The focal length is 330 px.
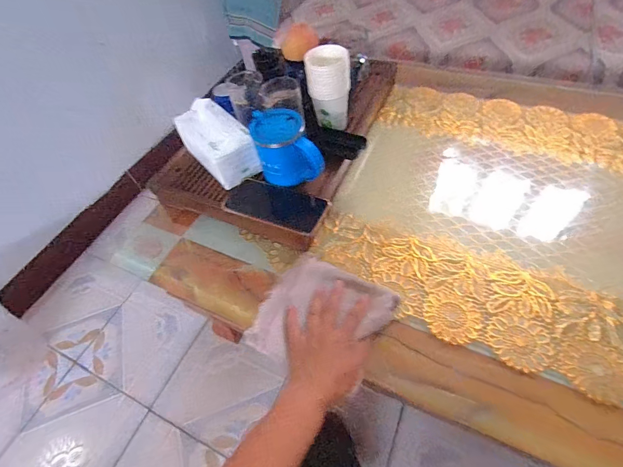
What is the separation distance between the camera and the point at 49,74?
1.053 metres

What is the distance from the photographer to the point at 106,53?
113.1 cm

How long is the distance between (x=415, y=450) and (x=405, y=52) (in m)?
1.169

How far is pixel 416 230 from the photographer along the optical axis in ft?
1.825

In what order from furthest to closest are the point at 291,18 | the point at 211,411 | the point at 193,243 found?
the point at 291,18 → the point at 211,411 → the point at 193,243

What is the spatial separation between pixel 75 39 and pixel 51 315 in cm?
88.6

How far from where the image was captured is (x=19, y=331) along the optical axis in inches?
34.64

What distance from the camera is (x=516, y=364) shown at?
42.0cm

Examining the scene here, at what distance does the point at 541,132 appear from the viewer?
26.51 inches

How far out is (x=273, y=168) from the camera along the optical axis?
528mm

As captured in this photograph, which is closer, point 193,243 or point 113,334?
point 193,243

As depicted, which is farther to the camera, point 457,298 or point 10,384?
point 10,384

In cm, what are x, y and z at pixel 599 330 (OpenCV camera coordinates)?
(38.3, 12.9, 43.5)

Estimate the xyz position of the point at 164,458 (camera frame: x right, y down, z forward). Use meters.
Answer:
(-0.360, 0.552, 0.803)

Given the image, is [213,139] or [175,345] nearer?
[213,139]

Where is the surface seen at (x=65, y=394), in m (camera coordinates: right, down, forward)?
(-0.672, 0.438, 0.893)

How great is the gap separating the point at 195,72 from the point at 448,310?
4.383ft

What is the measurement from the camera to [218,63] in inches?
53.34

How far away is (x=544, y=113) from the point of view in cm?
70.9

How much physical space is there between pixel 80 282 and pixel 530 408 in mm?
1217

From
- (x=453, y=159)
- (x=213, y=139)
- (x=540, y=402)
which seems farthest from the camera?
(x=453, y=159)

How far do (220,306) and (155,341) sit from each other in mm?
575

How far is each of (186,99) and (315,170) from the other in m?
1.070
